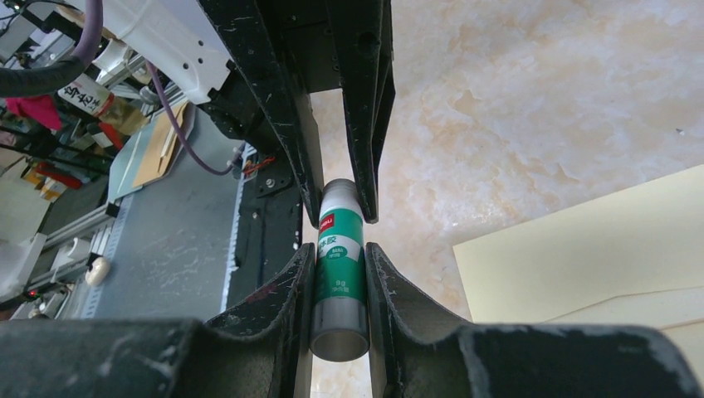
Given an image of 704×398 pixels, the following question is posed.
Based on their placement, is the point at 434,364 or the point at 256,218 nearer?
the point at 434,364

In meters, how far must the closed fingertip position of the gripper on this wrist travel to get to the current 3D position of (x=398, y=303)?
0.064

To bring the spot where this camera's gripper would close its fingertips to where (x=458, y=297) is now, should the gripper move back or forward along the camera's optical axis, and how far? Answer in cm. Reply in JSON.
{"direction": "forward", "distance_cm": 18.4}

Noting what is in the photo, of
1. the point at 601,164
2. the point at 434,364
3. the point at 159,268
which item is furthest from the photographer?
the point at 159,268

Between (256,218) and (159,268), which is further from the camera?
(159,268)

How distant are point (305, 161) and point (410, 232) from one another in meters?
0.252

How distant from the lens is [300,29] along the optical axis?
0.156 meters

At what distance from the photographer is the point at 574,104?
0.357m

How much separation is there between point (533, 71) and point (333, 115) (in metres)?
0.279

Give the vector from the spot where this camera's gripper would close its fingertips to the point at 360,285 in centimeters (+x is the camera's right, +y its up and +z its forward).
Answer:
(0.7, -0.9, -2.5)

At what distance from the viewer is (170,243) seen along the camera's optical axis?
24.51 inches

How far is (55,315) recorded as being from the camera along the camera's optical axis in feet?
2.440

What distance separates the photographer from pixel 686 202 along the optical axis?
27.3 centimetres

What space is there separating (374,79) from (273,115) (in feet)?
0.144

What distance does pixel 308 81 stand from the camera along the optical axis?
7.48 inches

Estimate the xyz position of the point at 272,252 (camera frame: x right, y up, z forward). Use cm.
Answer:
(-10.7, -6.9, 48.4)

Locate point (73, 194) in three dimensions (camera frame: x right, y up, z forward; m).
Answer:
(-2.633, 0.067, 3.351)

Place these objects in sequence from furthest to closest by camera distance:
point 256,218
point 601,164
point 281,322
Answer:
point 256,218 > point 601,164 > point 281,322

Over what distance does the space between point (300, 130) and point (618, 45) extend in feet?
1.251

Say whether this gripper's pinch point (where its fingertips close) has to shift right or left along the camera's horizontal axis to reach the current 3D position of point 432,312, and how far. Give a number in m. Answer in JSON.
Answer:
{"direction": "right", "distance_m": 0.022}

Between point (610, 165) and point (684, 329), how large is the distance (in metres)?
0.139

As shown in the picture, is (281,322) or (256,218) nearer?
(281,322)

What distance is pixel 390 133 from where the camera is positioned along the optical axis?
473 millimetres

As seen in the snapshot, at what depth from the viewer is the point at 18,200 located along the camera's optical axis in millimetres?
3399

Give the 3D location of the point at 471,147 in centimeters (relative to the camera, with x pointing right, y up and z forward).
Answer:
(13.3, 6.0, 39.8)

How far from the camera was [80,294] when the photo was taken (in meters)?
0.714

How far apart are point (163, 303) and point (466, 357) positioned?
62.1cm
